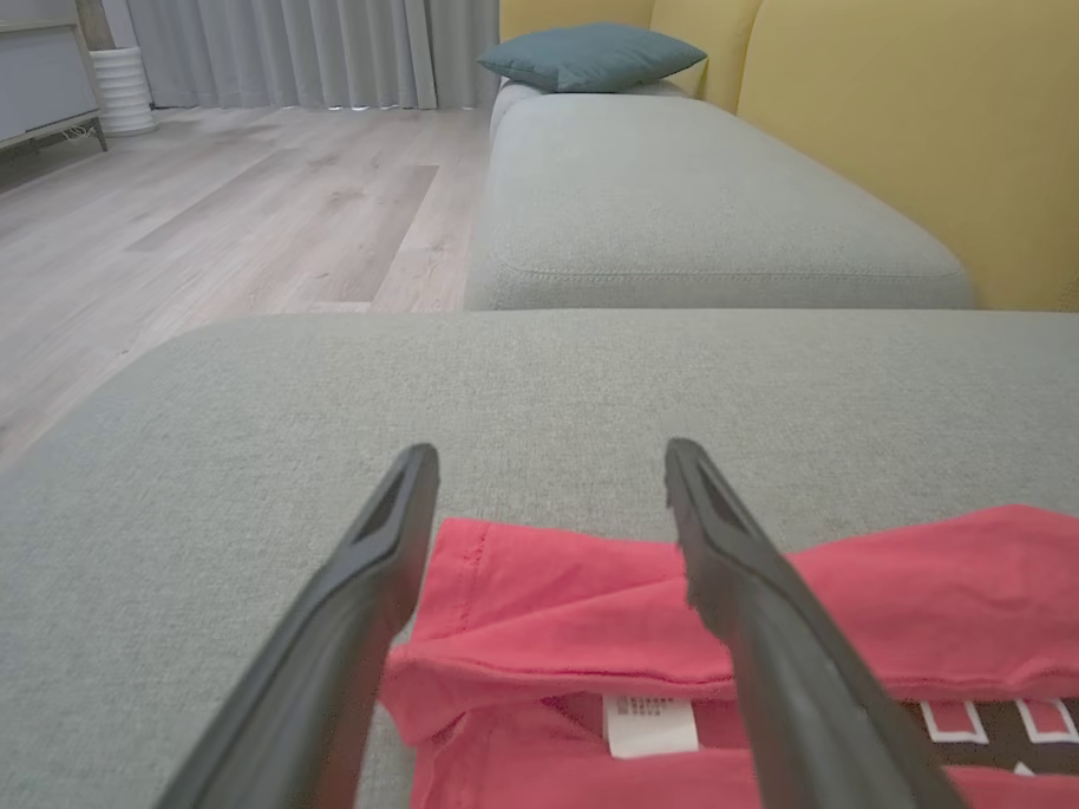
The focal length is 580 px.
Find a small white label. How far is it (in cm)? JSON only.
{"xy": [651, 722], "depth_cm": 16.8}
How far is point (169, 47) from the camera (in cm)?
317.1
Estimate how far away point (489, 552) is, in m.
0.210
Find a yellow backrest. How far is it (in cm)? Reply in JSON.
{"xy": [1054, 98], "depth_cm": 56.2}
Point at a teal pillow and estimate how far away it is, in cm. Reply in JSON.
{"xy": [599, 57], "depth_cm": 148.7}
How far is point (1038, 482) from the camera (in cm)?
26.1
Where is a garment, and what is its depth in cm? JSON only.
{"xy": [1007, 604], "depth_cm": 18.5}
